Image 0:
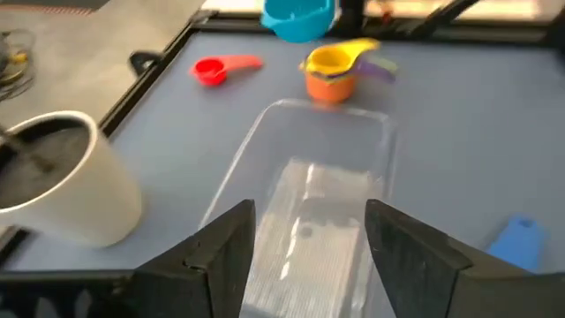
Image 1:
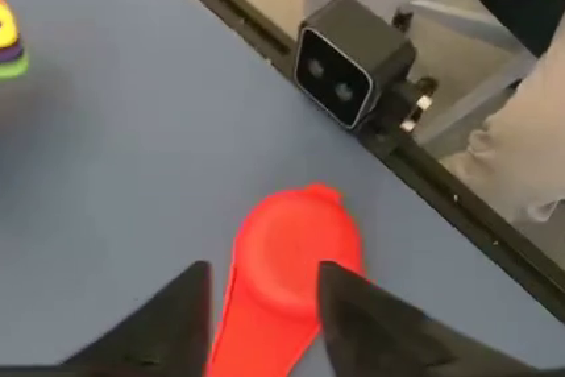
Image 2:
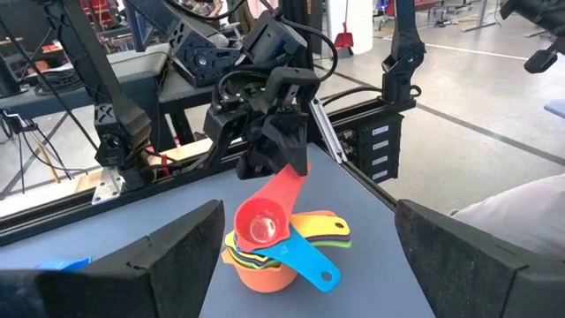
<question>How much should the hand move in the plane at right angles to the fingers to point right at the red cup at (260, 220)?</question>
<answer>Correction is 38 millimeters left and 114 millimeters down.</answer>
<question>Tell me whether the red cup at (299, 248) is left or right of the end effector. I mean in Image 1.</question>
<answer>right</answer>
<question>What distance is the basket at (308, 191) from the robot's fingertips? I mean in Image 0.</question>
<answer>Around 270 millimeters to the basket at (308, 191).</answer>
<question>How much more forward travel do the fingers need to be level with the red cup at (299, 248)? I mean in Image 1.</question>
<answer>About 75 millimeters.</answer>
